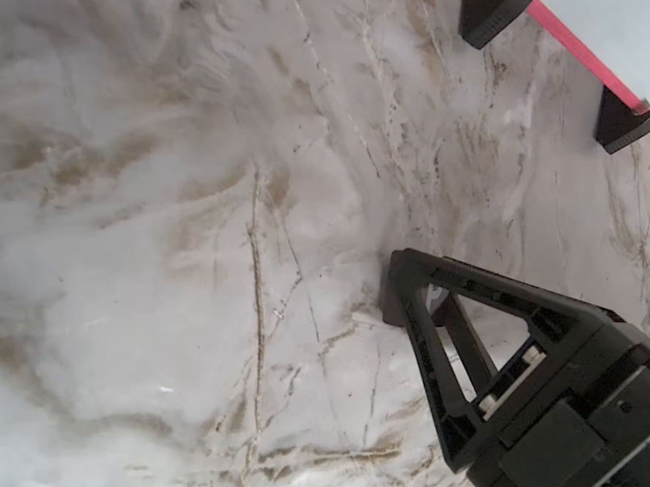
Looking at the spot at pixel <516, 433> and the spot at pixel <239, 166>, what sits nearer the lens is the spot at pixel <516, 433>.
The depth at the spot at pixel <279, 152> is 183 mm.
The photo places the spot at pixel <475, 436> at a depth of 145 mm.
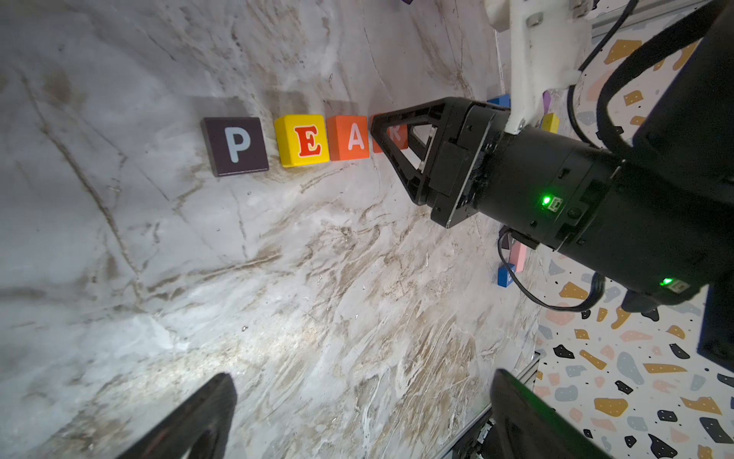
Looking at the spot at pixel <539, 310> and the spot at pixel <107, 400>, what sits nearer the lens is the spot at pixel <107, 400>.
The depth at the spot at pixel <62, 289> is 125 mm.
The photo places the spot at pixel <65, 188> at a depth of 120 mm.
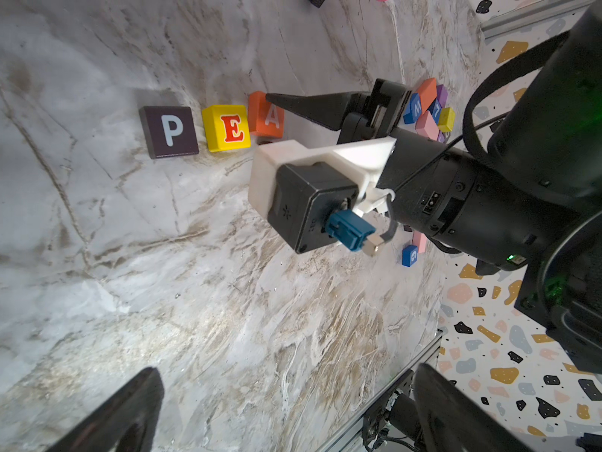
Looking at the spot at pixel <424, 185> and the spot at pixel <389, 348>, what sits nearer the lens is the spot at pixel <424, 185>.
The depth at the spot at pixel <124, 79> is 155 mm.
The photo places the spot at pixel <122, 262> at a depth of 167 mm.
